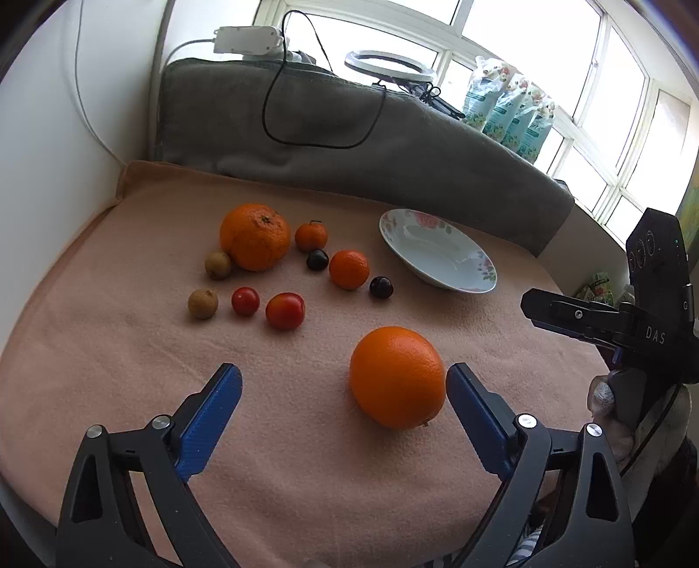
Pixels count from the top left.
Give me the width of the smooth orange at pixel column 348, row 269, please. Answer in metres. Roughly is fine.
0.04
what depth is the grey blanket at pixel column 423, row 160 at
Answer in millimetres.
360
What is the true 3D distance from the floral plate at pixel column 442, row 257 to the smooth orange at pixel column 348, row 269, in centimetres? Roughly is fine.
18
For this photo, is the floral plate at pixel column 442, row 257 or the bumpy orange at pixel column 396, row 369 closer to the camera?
bumpy orange
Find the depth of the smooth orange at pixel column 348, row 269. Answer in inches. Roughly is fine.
10
